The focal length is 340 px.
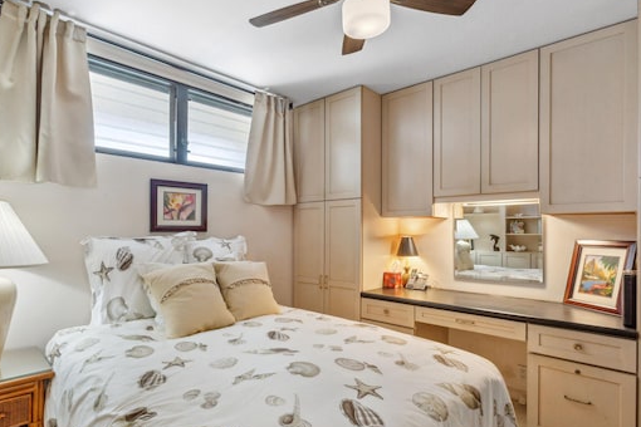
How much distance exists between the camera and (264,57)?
8.43 feet

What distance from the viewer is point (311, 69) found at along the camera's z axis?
2780 mm

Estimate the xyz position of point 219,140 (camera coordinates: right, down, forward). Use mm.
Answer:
(-894, -640, 2986)

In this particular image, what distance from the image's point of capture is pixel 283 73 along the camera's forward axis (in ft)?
9.34

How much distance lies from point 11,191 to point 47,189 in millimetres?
168

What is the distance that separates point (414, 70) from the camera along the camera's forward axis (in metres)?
2.83

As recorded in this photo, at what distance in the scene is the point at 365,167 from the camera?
306 centimetres

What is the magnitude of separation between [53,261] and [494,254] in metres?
3.14

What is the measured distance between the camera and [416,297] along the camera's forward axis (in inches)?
109

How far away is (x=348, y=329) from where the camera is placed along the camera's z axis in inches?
75.2

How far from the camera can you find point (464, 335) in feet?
9.81

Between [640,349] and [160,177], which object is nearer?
[640,349]

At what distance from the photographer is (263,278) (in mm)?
2236

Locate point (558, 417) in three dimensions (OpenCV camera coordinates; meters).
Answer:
(1.40, 1.22, 2.11)

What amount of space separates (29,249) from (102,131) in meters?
1.02

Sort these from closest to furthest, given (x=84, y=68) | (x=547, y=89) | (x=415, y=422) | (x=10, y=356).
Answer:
(x=415, y=422) → (x=10, y=356) → (x=84, y=68) → (x=547, y=89)

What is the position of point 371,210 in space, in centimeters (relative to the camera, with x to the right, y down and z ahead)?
(44, -2, 309)

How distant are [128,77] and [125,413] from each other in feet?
7.47

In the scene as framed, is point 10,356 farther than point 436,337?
No

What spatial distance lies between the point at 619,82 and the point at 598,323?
142 centimetres

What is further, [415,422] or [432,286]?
[432,286]

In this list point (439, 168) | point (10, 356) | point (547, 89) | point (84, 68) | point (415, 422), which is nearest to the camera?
point (415, 422)

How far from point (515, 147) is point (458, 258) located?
3.28 feet
